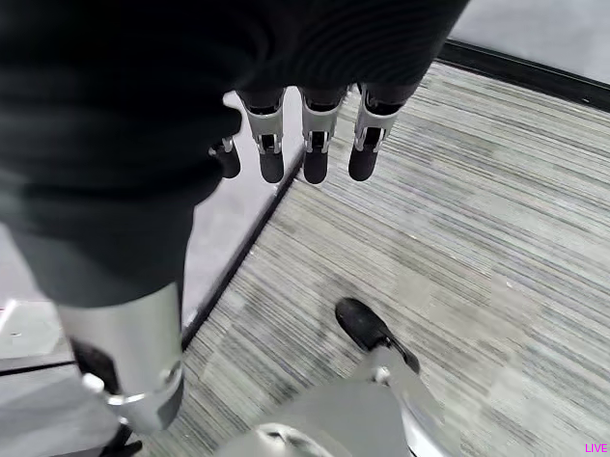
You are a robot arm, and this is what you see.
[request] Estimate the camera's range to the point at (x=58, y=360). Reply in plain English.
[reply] That's 42.0 centimeters.
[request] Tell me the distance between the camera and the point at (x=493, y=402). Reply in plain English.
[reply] Its depth is about 51.5 centimeters.
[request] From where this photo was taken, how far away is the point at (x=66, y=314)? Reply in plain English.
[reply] Somewhere near 6.5 centimeters.
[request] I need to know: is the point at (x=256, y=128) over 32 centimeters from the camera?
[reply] No
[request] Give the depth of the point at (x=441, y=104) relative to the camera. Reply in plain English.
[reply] It's about 69.4 centimeters away.
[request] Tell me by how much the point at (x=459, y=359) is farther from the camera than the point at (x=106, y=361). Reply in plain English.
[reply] The gap is 47.7 centimeters.
